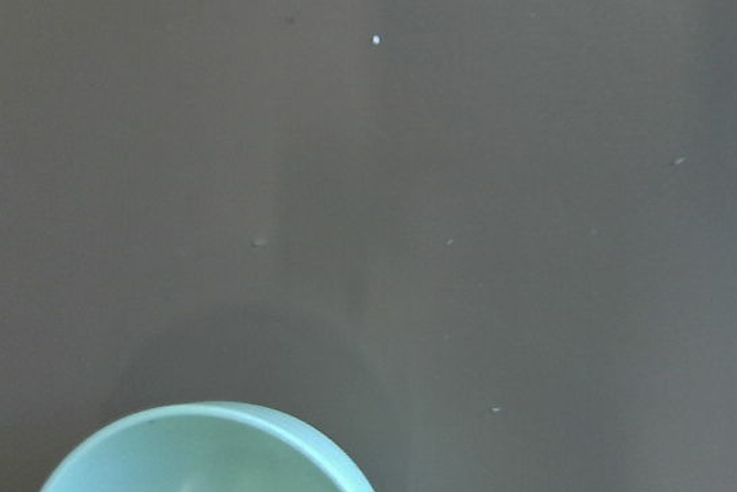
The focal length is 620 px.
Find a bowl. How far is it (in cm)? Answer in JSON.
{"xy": [190, 472], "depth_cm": 25.5}
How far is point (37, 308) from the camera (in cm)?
27.5
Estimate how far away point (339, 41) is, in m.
0.257
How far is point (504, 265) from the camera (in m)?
0.245
